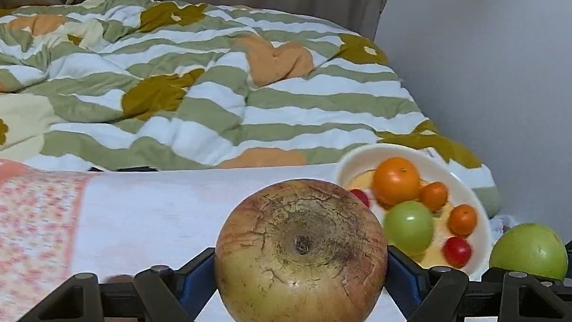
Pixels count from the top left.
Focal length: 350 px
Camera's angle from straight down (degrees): 49°
